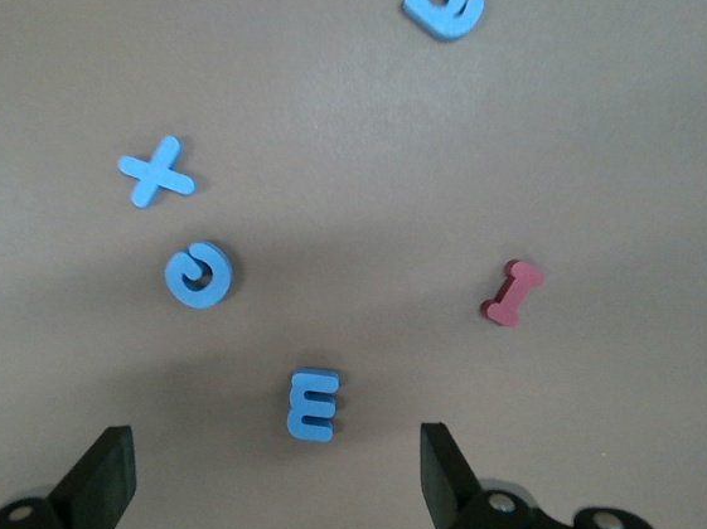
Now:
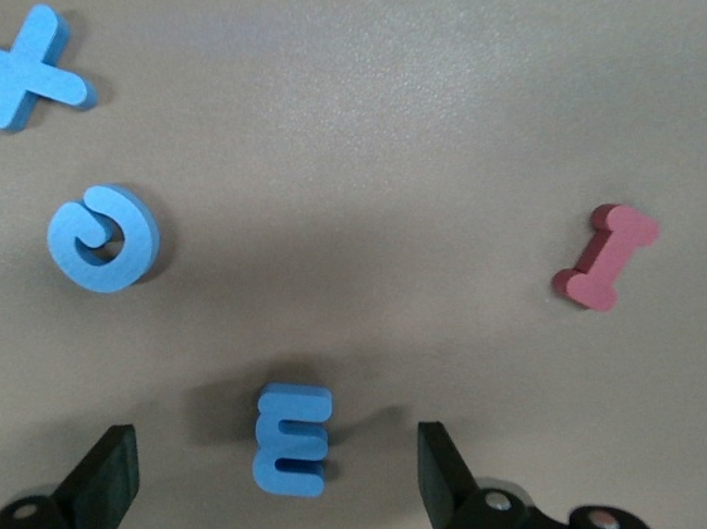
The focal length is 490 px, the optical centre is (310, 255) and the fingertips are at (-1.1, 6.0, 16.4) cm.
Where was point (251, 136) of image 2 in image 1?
[291, 210]
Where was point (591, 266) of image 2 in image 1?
[503, 298]
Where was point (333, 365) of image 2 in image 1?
[340, 357]
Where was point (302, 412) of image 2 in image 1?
[319, 386]
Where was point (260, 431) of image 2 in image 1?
[292, 397]
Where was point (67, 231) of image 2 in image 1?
[177, 269]
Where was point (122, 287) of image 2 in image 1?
[210, 305]
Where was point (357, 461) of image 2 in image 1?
[354, 420]
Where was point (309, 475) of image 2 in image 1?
[323, 427]
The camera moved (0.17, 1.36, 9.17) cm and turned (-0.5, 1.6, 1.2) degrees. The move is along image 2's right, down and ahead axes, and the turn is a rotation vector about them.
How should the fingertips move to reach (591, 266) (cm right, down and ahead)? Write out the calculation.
Same point in image 1: (503, 298)
Lens distortion: small
With the camera's turn undone = (503, 298) rotated by (0.5, -1.6, -1.2) degrees = (488, 289)
Shift in x = 488 - 591 = -103 px
Pixels from centre = 488 - 310 = 178 px
Depth = (focal length · move right - pixels from centre · move ahead) / shift = (490 · 0.17 - 178 · 9.17) / (-103) = (83.3 - 1632.26) / (-103) = -1548.96 / (-103) = 15.0 cm
Right of the camera = (x - centre x) · depth / focal length = (591 - 310) · 15.0 / 490 = 8.6 cm
Down from the camera = (y - centre y) · depth / focal length = (266 - 255) · 15.0 / 490 = 0.3 cm
Offset = (right, down, depth) - fingertips = (8.6, 0.3, 15.0) - (-1.1, 6.0, 16.4) = (9.7, -5.7, -1.4) cm
Would closing now pinch that exact spot? no
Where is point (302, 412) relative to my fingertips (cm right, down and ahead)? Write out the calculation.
Same point in image 1: (319, 386)
Lens distortion: small
With the camera's turn undone = (319, 386) rotated by (0.5, -1.6, -1.2) degrees = (308, 381)
Shift in y = 381 - 412 = -31 px
Pixels from centre = 381 - 255 = 126 px
Depth = (focal length · move down - pixels from centre · move ahead) / shift = (490 · 1.36 - 126 · 9.17) / (-31) = (666.4 - 1155.42) / (-31) = -489.02 / (-31) = 15.8 cm
Right of the camera = (x - centre x) · depth / focal length = (302 - 310) · 15.8 / 490 = -0.3 cm
Down from the camera = (y - centre y) · depth / focal length = (412 - 255) · 15.8 / 490 = 5.1 cm
Offset = (right, down, depth) - fingertips = (-0.3, 5.1, 15.8) - (-1.1, 6.0, 16.4) = (0.8, -0.9, -0.6) cm
Would closing now pinch that exact spot? yes
